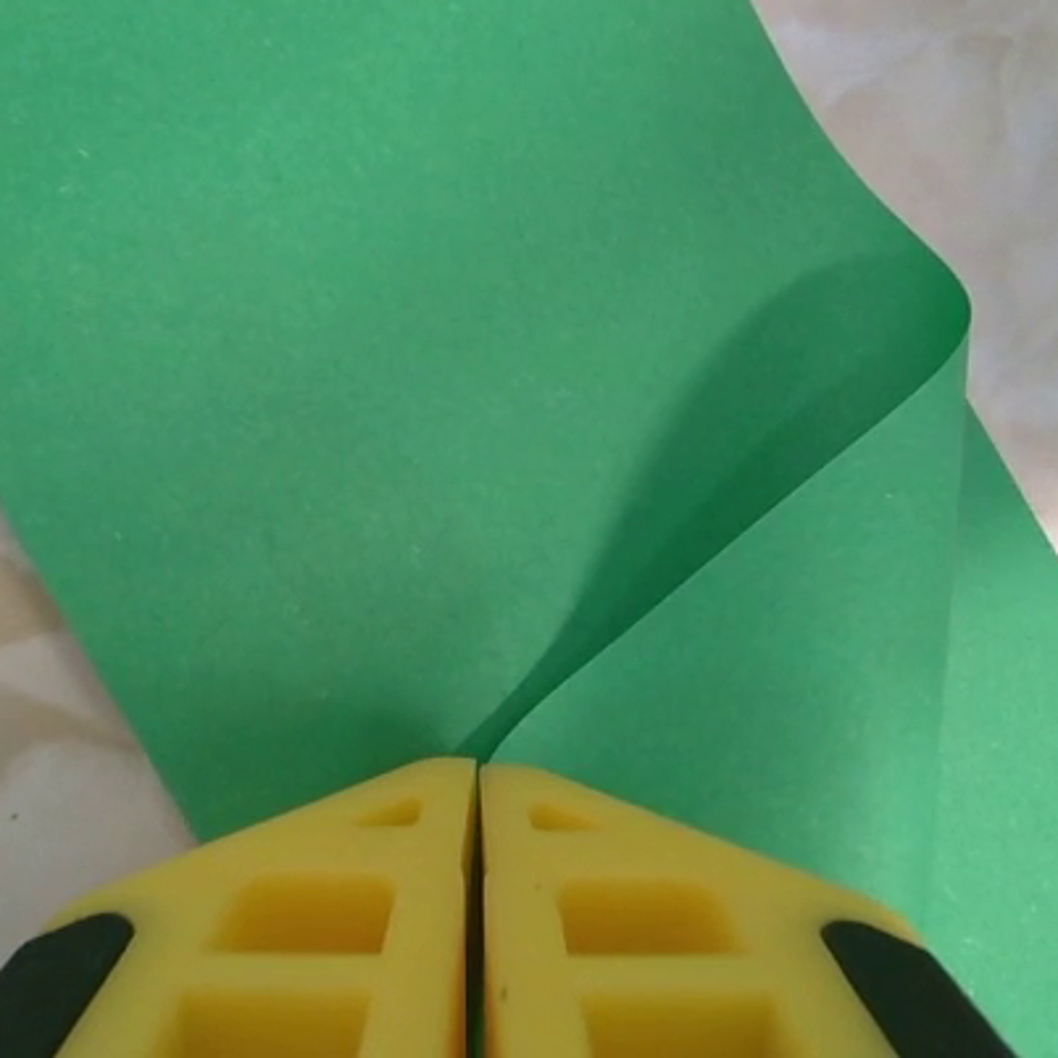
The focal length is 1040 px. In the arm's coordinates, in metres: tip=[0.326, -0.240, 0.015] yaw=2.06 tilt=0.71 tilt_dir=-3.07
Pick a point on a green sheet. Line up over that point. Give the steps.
Green sheet: at (390, 282)
Going straight down, the gripper lands at: (475, 811)
Gap right in the picture: about -0.010 m
Gap up in the picture: about 0.049 m
Picture right, in the arm's axes = (cos(yaw), sin(yaw)) = (cos(2.06), sin(2.06)) = (-0.470, 0.883)
Picture up, in the arm's axes = (-sin(yaw), cos(yaw)) = (-0.883, -0.470)
Move = gap right * picture right + gap up * picture up = -0.010 * (-0.470, 0.883) + 0.049 * (-0.883, -0.470) = (-0.039, -0.032) m
Goal = tip + move = (0.326, -0.240) + (-0.039, -0.032) = (0.287, -0.272) m
Length of the move = sqrt((-0.039)^2 + (-0.032)^2) = 0.050 m
Lined up before the move (within 0.02 m)? 0.050 >= 0.02, so no
